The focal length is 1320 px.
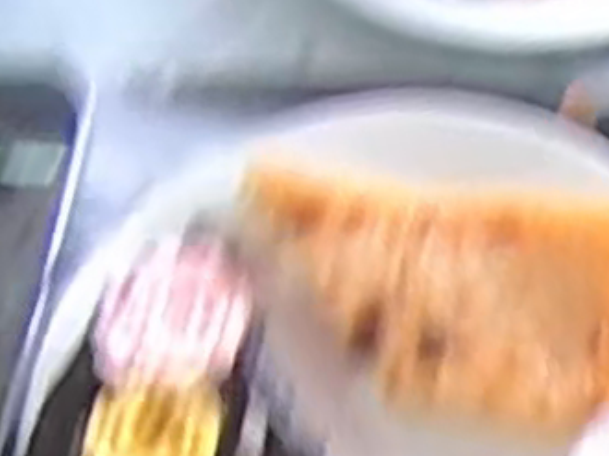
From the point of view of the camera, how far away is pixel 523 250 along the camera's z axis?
1.563ft

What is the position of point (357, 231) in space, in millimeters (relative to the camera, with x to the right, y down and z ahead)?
(20, 1, 491)

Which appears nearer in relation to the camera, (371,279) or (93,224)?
(371,279)

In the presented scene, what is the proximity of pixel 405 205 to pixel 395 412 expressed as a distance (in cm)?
7.9

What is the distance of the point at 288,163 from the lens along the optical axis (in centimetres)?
52.3

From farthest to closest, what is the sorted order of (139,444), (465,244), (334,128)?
(334,128)
(465,244)
(139,444)

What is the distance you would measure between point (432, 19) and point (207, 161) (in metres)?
0.112

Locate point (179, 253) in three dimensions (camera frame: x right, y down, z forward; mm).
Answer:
(-43, 9, 463)

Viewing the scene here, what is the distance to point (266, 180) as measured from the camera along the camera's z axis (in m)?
0.521

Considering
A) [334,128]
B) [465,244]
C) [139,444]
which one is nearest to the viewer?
[139,444]

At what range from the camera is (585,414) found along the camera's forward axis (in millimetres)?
445

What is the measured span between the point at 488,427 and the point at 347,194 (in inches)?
4.19

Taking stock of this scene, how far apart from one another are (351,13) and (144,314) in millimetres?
184

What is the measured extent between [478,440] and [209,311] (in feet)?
0.331

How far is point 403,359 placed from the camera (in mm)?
465

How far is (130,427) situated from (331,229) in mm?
112

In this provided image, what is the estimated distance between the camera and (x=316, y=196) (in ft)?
1.660

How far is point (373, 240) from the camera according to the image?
1.597ft

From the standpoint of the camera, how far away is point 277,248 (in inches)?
19.65

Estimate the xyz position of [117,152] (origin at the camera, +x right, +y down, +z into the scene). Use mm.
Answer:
(-78, -32, 560)

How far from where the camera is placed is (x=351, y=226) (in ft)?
1.617

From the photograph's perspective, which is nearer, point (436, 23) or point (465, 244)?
point (465, 244)

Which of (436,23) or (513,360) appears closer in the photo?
(513,360)
